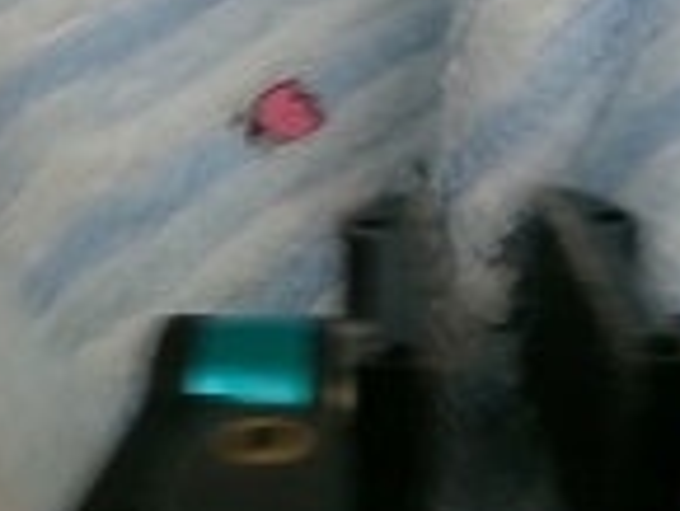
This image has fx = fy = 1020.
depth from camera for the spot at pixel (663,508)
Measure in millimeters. 77mm.
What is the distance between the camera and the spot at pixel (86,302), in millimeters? 101mm.
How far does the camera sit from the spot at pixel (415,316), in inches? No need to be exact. 3in.
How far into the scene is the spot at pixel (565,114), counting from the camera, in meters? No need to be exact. 0.11m.
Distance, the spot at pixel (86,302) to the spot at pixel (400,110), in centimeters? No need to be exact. 4cm.
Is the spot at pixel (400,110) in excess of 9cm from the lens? Yes.
